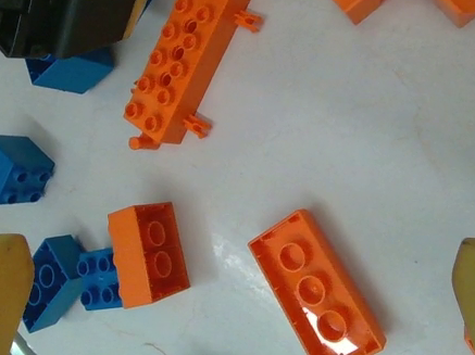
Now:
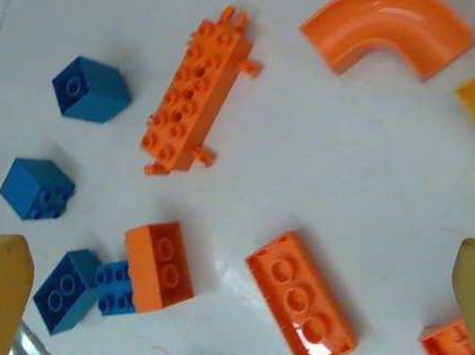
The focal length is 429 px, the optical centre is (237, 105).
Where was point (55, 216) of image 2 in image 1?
[33, 199]
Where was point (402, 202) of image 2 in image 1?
[437, 172]
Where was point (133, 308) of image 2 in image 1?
[120, 302]
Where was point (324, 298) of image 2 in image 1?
[343, 287]
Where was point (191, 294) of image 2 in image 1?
[187, 285]
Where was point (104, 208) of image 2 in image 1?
[87, 189]
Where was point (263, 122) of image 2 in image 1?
[266, 83]
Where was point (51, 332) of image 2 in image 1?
[30, 329]
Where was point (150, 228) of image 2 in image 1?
[137, 210]
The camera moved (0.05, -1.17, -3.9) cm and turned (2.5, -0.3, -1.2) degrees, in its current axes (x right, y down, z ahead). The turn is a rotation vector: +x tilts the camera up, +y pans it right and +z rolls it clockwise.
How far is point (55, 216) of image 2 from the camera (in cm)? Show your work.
Same point in image 1: (33, 199)
Lens distortion: small
Without the rotation = (33, 199) rotated by (-2.5, 0.3, 1.2) degrees = (32, 214)
Parallax in x = 32 - 55 = -23 px
Pixels from centre = 32 - 237 = -205 px
Depth = (focal length · move right - pixels from centre · move ahead) / parallax = (429 · 0.05 - (-205) · (-3.9)) / (-23) = (21.45 - 799.5) / (-23) = -778.05 / (-23) = 33.8 cm
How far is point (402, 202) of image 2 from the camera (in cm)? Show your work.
Same point in image 1: (437, 172)
Lens distortion: small
Without the rotation = (437, 172) rotated by (-2.5, 0.3, 1.2) degrees = (440, 196)
Parallax in x = 440 - 402 = 38 px
Pixels from centre = 440 - 237 = 203 px
Depth = (focal length · move right - pixels from centre · move ahead) / parallax = (429 · 0.05 - 203 · (-3.9)) / 38 = (21.45 - (-791.7)) / 38 = 813.15 / 38 = 21.4 cm
